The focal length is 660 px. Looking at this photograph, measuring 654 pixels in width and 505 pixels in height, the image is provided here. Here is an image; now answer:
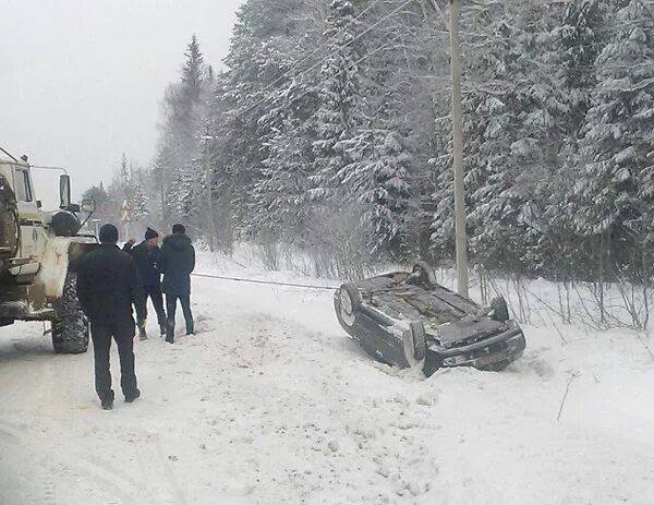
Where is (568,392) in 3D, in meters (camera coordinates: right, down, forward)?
(2.90, 1.68, 7.89)

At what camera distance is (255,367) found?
7859 mm

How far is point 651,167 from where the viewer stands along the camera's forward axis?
14.8 metres

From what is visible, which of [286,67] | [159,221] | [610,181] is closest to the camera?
[610,181]

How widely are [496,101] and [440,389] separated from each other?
14.1 meters

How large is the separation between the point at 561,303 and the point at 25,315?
28.1ft

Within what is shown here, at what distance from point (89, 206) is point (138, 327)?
255cm

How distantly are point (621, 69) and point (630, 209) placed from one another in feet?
11.0

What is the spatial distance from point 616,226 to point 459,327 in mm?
9073

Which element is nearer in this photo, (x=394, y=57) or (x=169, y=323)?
(x=169, y=323)

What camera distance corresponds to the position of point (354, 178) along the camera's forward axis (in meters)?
23.8

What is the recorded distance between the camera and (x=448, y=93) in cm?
2142

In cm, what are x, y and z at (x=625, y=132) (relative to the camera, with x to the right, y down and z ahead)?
(712, -287, 1570)

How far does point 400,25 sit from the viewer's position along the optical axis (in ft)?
82.4

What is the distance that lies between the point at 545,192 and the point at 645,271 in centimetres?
856

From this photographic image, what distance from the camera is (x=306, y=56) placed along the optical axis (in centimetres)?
2956

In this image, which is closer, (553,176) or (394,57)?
(553,176)

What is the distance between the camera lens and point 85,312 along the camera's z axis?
643cm

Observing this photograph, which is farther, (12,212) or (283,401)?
(12,212)

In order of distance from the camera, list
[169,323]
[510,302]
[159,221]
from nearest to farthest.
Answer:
[169,323] → [510,302] → [159,221]

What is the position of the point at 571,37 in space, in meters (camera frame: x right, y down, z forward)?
(6.92, -6.07, 18.58)

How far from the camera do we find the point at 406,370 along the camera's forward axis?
8547mm

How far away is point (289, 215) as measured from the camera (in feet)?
107
